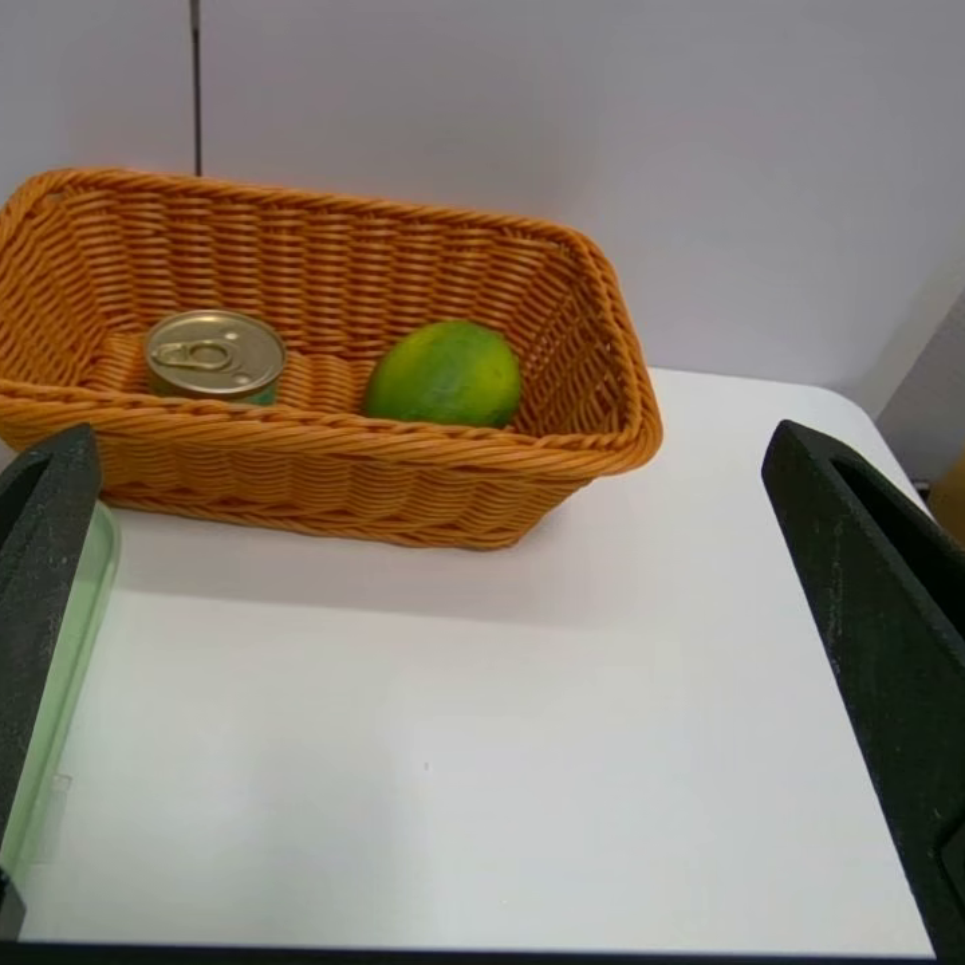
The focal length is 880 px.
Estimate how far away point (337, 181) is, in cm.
46.0
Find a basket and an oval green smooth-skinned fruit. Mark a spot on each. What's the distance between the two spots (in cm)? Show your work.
Basket: pixel (111, 249), depth ≈ 46.5 cm
Oval green smooth-skinned fruit: pixel (445, 379), depth ≈ 38.5 cm
Gap in the image plane ≈ 18.7 cm
Depth gap = 46.5 - 38.5 = 8.0 cm
Straight-line distance = sqrt(gap in the image plane^2 + depth gap^2) = sqrt(18.7^2 + 8.0^2) = 20.3 cm
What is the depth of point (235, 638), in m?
0.366
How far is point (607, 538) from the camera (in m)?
0.437
